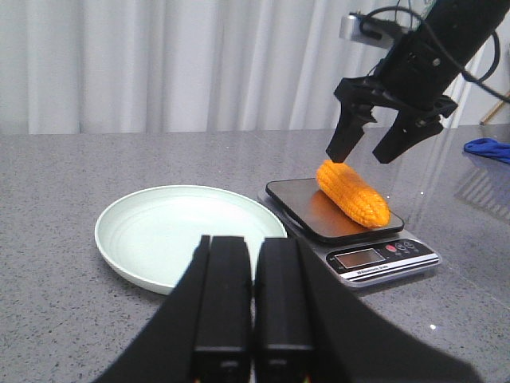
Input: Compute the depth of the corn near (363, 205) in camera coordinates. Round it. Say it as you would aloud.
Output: forty-five centimetres
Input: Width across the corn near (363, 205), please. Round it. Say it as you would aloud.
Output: four centimetres
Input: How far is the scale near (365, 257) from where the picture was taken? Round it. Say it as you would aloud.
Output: forty-two centimetres
